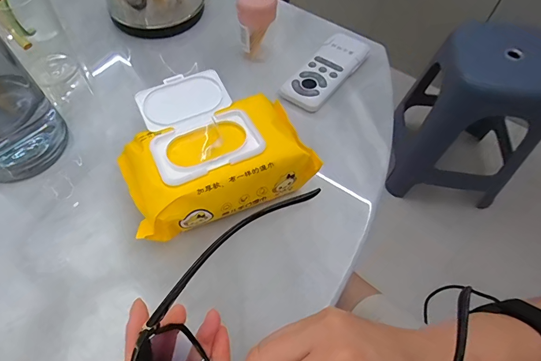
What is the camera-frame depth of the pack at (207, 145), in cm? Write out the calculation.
Edges: (135, 234), (322, 163)
Actual size across the line of sight ≈ 20.0 cm
Size in the image = √((322 − 135)² + (234 − 163)²) = 200 px
Focal length ≈ 350 px
Depth = focal length × actual size / size in the image = 350 × 20.0 / 200 = 35.0 cm
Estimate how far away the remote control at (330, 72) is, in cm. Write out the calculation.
Edges: (356, 38), (293, 103)
Actual size across the line of sight ≈ 11.5 cm
Size in the image = √((356 − 293)² + (103 − 38)²) = 91 px
Depth = focal length × actual size / size in the image = 350 × 11.5 / 91 = 44.2 cm
